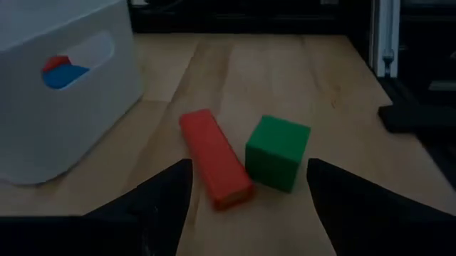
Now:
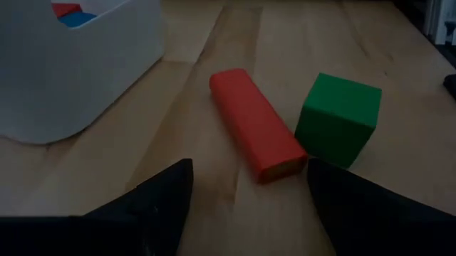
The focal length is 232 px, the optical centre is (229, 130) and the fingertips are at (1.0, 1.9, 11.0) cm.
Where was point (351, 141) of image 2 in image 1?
[286, 172]
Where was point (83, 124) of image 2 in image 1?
[68, 165]
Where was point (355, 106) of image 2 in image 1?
[287, 144]
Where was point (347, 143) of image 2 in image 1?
[283, 173]
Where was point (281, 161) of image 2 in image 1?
[232, 192]
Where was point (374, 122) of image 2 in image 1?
[299, 157]
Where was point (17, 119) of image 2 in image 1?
[13, 166]
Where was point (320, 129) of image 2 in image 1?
[262, 162]
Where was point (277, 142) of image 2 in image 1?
[229, 175]
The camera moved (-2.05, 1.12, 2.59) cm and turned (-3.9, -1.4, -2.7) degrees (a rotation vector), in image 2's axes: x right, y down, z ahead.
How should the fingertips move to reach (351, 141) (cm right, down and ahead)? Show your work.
In image 1: (286, 172)
Lens distortion: small
Without the rotation = (286, 172) rotated by (3.9, 1.4, 2.7) degrees = (290, 159)
Disparity in x = 290 - 351 = -61 px
Pixels from centre = 290 - 229 = 61 px
Depth = (focal length * move right - pixels from centre * move ahead) / disparity = (232 * (-2.05) - 61 * 2.59) / (-61) = (-475.6 - 157.99) / (-61) = -633.59 / (-61) = 10.4 cm
Right of the camera = (x - centre x) * depth / focal length = (351 - 229) * 10.4 / 232 = 5.5 cm
Down from the camera = (y - centre y) * depth / focal length = (141 - 130) * 10.4 / 232 = 0.5 cm
Offset = (right, down, depth) - fingertips = (5.5, 0.5, 10.4) - (1.0, 1.9, 11.0) = (4.5, -1.4, -0.6) cm
Is that point where the fingertips would close? maybe
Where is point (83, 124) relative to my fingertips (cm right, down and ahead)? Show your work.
In image 1: (68, 165)
Lens distortion: small
Without the rotation = (68, 165) rotated by (3.9, 1.4, 2.7) degrees = (76, 141)
Disparity in y = 141 - 124 = 17 px
Pixels from centre = 141 - 130 = 11 px
Depth = (focal length * move down - pixels from centre * move ahead) / disparity = (232 * 1.12 - 11 * 2.59) / 17 = (259.84 - 28.49) / 17 = 231.35 / 17 = 13.6 cm
Right of the camera ≈ -8.7 cm
Down from the camera ≈ -0.3 cm
Offset = (right, down, depth) - fingertips = (-8.7, -0.3, 13.6) - (1.0, 1.9, 11.0) = (-9.7, -2.2, 2.6) cm
Is that point where the fingertips would close? no
